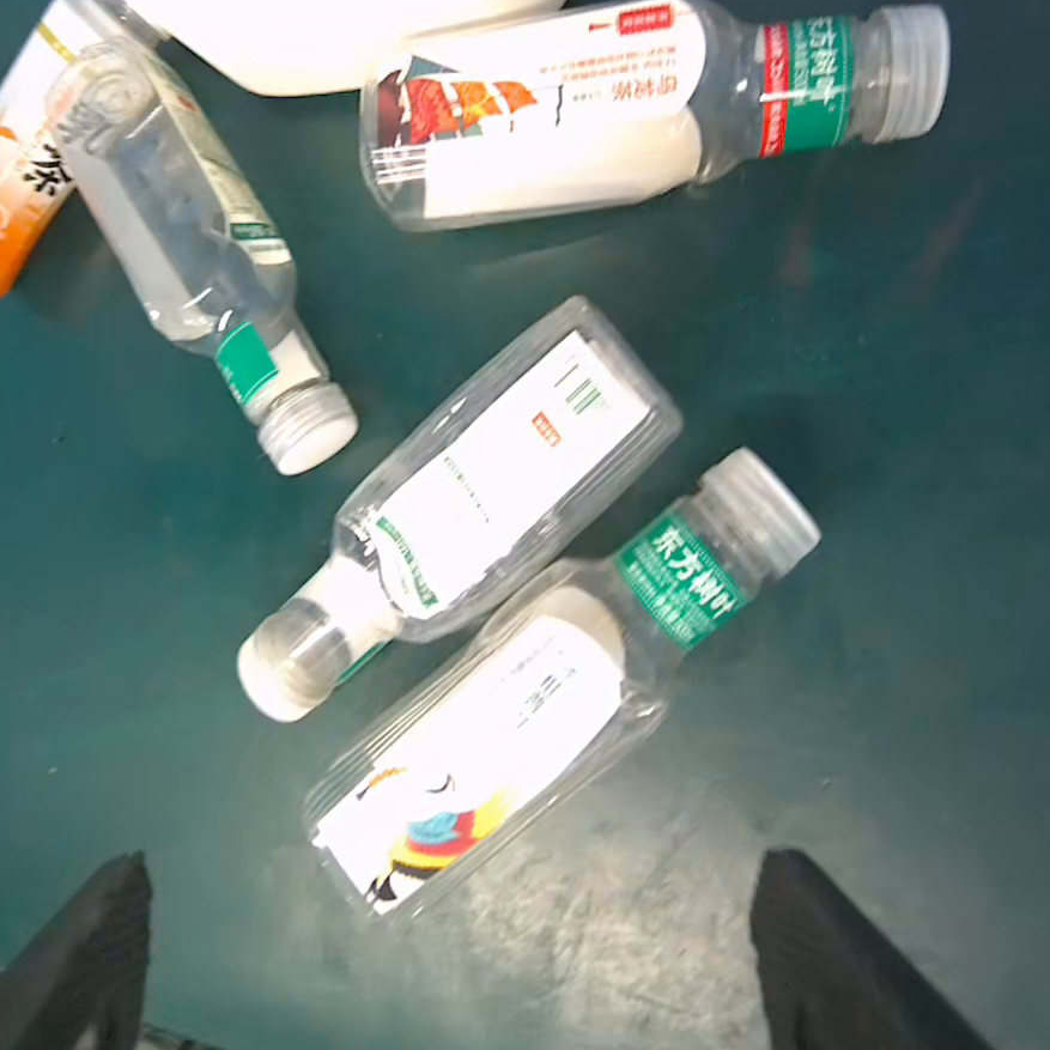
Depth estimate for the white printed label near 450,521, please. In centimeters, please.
Approximately 29.8 cm
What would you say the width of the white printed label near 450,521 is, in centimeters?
Approximately 4.1 cm
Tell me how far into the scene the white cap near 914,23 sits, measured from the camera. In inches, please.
Approximately 10.5 in
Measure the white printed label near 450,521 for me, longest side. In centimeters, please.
Approximately 11.4 cm
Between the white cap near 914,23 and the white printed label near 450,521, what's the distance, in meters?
Approximately 0.220 m
